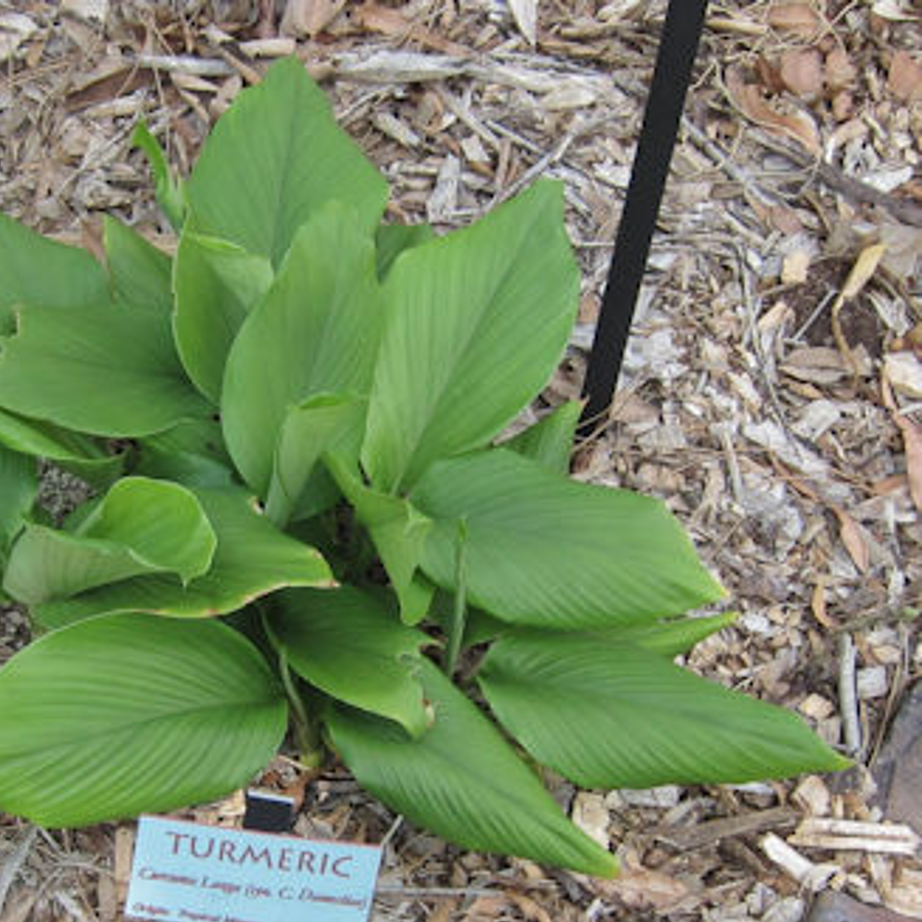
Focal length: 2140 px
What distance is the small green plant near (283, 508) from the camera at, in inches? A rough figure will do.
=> Approximately 38 inches.
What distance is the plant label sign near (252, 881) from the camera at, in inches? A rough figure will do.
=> Approximately 34 inches.
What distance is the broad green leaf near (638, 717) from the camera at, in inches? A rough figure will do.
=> Approximately 36 inches.
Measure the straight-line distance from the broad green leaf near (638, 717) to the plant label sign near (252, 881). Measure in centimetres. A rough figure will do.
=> Approximately 18 centimetres.
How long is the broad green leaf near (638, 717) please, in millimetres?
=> Approximately 163 millimetres.
